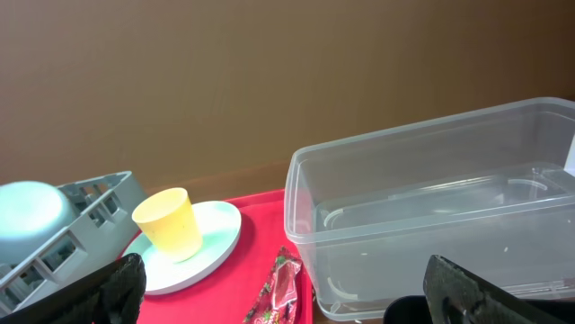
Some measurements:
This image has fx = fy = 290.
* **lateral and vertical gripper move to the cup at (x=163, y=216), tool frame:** 0.154 metres to the left and 0.142 metres down.
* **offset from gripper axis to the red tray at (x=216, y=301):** 0.078 metres to the left and 0.212 metres down.
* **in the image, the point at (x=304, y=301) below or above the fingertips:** Below.
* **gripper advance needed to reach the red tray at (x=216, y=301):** 0.161 metres.
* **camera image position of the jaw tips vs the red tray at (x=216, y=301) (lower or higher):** Higher.
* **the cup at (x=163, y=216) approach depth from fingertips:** 0.228 metres.
